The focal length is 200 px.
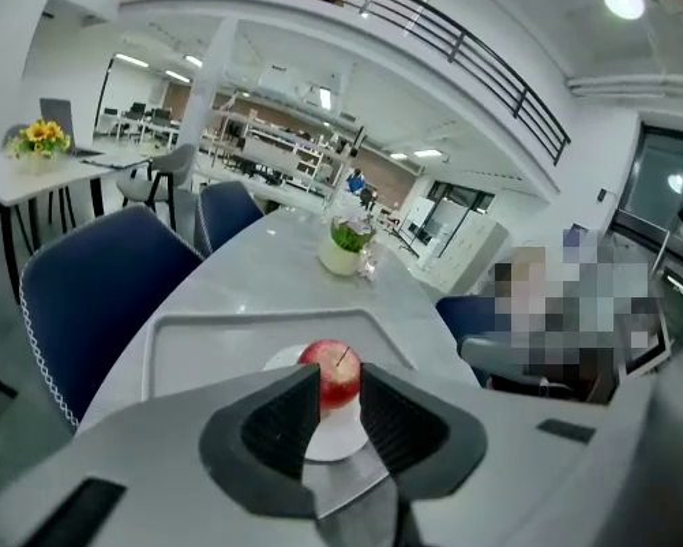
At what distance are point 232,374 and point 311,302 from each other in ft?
0.760

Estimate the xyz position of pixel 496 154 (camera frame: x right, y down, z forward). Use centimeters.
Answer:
(264.7, -199.6, 270.2)

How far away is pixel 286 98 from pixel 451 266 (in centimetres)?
402.1

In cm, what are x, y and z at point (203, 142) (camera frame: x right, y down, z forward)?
(-182.7, -172.2, 213.4)

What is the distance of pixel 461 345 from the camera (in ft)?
0.572

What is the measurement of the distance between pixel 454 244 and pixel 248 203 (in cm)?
431.4

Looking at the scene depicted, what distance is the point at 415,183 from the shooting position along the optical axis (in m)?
5.404

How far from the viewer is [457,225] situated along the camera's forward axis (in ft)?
14.436

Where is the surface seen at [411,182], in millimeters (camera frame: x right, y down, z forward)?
(1982, -2594, 5388)

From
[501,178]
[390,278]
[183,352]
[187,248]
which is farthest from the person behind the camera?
[501,178]

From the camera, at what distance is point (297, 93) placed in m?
1.914

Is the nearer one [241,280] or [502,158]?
[241,280]

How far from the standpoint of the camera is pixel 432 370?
0.405 meters

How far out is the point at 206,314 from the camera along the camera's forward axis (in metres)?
0.251

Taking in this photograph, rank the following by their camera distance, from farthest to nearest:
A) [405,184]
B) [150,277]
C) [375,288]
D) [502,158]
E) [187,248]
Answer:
1. [405,184]
2. [502,158]
3. [375,288]
4. [187,248]
5. [150,277]

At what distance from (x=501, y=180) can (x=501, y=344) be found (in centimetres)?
500.8

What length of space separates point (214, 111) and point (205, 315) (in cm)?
294.3

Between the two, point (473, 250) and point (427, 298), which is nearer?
point (427, 298)

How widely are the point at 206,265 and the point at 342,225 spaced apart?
340 millimetres

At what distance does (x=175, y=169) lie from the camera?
3.628 feet

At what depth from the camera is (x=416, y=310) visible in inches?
24.18

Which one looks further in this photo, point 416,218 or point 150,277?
point 416,218

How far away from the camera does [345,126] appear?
7.465 feet
